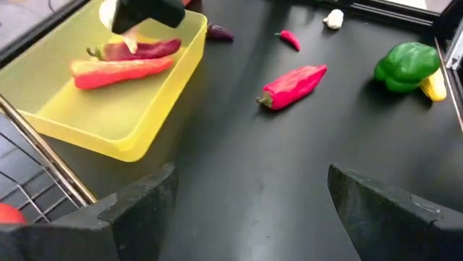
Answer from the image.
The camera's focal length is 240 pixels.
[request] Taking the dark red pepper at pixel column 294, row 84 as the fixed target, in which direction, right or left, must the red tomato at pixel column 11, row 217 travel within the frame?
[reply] right
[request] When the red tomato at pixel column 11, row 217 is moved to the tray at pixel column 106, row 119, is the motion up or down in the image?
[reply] up
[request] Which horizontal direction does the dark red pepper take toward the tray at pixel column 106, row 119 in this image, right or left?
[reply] left
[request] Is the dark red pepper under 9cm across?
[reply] yes
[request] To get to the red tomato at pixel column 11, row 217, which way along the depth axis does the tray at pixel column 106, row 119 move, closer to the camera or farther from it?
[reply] closer
